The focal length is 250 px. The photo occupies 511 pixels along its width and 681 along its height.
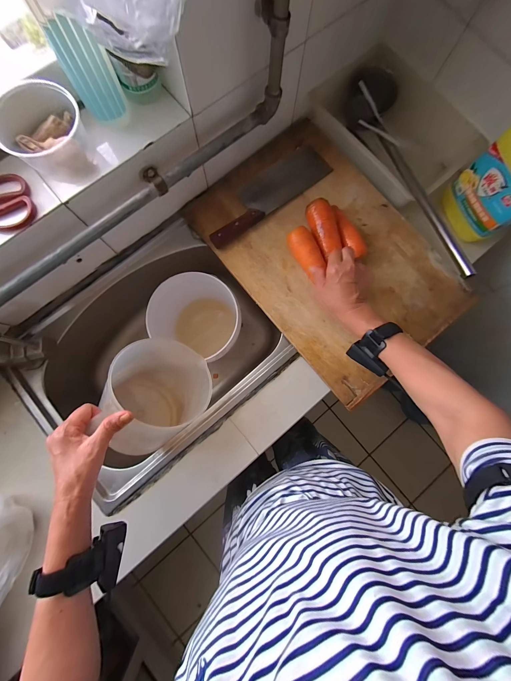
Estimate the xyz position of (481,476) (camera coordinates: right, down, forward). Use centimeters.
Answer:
(20.6, 12.4, 22.7)

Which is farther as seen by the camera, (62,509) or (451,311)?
(451,311)

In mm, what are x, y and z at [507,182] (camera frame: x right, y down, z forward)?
(457, -286, 452)

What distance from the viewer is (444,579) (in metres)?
0.18

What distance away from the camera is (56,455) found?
32.0cm

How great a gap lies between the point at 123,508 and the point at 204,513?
92.5 centimetres

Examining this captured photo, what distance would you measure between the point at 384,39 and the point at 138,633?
6.733ft

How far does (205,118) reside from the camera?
437mm

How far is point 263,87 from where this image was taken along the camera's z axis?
0.44 m

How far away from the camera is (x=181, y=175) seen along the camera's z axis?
439 millimetres

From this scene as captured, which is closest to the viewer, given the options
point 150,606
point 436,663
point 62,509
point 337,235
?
point 436,663

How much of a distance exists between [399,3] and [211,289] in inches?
27.19

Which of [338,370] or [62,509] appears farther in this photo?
[338,370]

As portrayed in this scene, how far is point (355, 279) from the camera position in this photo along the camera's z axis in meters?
0.41

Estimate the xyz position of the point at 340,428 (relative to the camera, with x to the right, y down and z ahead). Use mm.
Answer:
(442, 461, 1299)

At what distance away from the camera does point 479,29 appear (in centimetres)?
44.4

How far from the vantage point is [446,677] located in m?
0.13

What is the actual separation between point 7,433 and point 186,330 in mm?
443

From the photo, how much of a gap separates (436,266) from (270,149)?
45.7 cm

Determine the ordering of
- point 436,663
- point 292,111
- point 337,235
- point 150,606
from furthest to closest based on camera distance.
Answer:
point 150,606
point 292,111
point 337,235
point 436,663

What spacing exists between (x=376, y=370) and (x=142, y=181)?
1.726 feet

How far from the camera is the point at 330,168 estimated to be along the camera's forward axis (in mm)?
562

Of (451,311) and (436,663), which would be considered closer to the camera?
(436,663)
